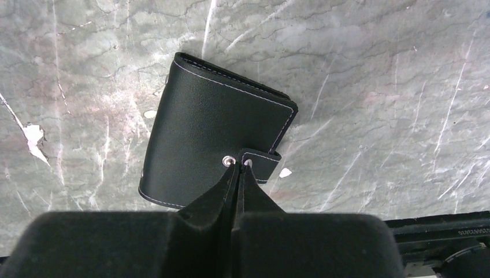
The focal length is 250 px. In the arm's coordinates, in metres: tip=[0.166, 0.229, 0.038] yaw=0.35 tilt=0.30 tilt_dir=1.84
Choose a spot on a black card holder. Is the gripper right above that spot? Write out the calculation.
Black card holder: pixel (225, 117)
Where the gripper would land: (240, 155)
Gap right in the image ≈ -0.008 m
Gap up in the image ≈ 0.027 m
Image right, in the arm's axes = (cos(yaw), sin(yaw)) = (cos(0.35), sin(0.35)) = (0.939, 0.343)
Image up, in the arm's axes = (-sin(yaw), cos(yaw)) = (-0.343, 0.939)
Move = gap right × image right + gap up × image up = -0.008 × (0.939, 0.343) + 0.027 × (-0.343, 0.939) = (-0.017, 0.023) m
Goal = tip + move = (0.166, 0.229) + (-0.017, 0.023) = (0.149, 0.252) m
Distance to move = √((-0.017)² + 0.023²) = 0.029 m
Lined up (within 0.02 m)? 0.029 ≥ 0.02, so no
